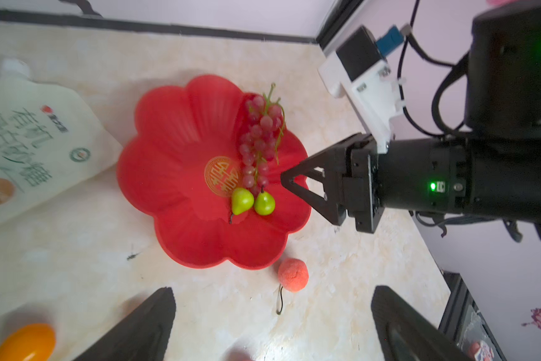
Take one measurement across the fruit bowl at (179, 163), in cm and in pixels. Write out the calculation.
True span ≈ 23.8 cm
Edge pixels: (139, 100), (283, 249)
Span in the image = √((283 − 139)² + (249 − 100)²) = 207 px
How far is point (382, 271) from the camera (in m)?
0.426
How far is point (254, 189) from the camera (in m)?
0.319
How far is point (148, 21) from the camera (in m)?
0.360
